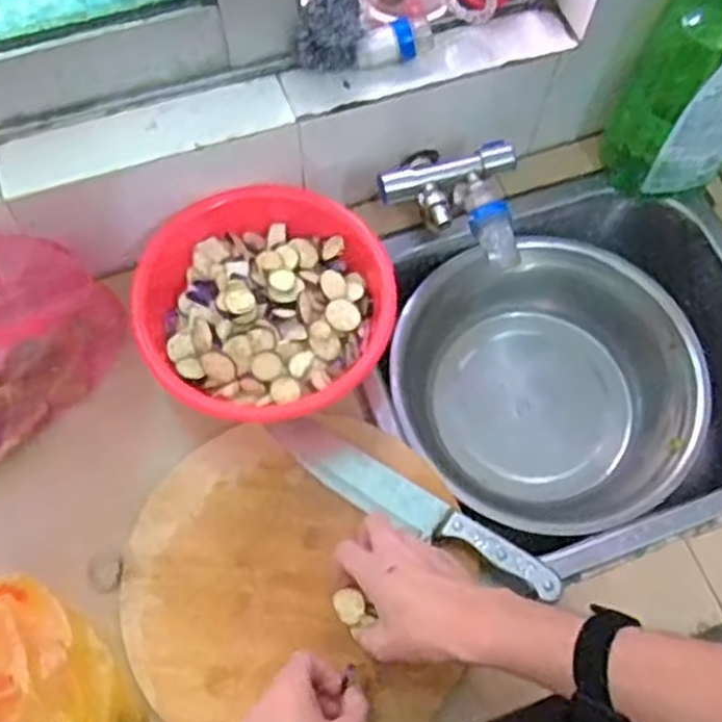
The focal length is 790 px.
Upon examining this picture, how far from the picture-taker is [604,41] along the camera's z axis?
71.6 cm

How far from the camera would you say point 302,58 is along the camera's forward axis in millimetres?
685

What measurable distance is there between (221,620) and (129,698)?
9.6 centimetres

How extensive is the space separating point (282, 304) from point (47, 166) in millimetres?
225

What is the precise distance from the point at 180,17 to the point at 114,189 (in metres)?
0.16

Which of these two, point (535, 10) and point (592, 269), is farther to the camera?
point (592, 269)

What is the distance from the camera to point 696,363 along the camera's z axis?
0.79m

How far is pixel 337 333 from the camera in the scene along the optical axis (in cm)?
69.7

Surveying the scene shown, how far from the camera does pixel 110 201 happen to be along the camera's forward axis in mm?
711

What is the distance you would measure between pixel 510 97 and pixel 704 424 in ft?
1.22

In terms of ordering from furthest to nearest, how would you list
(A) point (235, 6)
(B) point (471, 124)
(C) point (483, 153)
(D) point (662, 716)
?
(B) point (471, 124), (C) point (483, 153), (A) point (235, 6), (D) point (662, 716)

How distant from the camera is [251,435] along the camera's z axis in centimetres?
70.3

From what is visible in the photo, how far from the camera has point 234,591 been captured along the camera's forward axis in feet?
2.23

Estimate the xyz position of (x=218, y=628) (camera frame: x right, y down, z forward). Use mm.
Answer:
(-121, 227, 668)

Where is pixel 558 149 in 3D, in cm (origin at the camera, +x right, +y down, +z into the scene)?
(21.4, -23.0, 85.5)

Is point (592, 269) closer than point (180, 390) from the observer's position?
No

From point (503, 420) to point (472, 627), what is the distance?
0.38 meters

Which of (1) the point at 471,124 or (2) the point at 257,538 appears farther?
(1) the point at 471,124

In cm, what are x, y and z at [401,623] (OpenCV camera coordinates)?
(2.8, 18.2, 54.5)

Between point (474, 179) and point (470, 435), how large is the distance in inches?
11.92

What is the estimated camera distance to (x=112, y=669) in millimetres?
599

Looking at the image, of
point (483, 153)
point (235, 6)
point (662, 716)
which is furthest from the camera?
point (483, 153)

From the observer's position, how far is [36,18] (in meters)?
0.60
